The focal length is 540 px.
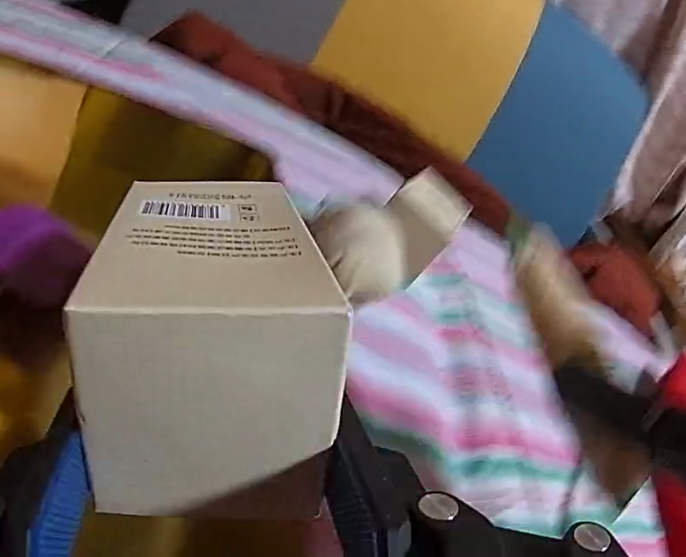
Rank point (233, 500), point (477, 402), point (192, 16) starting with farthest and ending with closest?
point (192, 16) > point (477, 402) > point (233, 500)

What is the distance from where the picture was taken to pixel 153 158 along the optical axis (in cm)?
29.3

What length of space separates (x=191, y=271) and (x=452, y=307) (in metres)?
0.335

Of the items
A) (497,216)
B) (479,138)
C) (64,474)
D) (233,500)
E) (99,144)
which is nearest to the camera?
(64,474)

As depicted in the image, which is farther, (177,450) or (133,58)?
(133,58)

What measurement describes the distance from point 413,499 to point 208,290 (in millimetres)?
50

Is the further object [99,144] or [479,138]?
[479,138]

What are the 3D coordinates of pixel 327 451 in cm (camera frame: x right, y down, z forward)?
(-0.2, 3.3, 10.1)

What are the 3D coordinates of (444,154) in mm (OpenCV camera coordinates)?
(134, -153, 666)

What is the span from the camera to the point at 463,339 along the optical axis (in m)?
0.382

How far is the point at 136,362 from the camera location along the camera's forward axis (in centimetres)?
8.5

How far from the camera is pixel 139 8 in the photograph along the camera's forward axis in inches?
35.33

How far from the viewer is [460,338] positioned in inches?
15.06

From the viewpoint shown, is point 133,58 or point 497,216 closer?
point 133,58

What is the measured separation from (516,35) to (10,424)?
3.700ft

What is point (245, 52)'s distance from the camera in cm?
54.0

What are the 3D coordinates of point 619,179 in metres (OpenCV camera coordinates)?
(0.750, -0.242, 1.277)

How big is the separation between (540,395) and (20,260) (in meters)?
0.363

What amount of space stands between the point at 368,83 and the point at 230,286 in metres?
0.990

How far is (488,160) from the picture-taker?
109.1 centimetres

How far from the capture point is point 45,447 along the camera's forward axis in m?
0.082

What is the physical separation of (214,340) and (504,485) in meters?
0.251

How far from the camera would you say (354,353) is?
0.953 ft
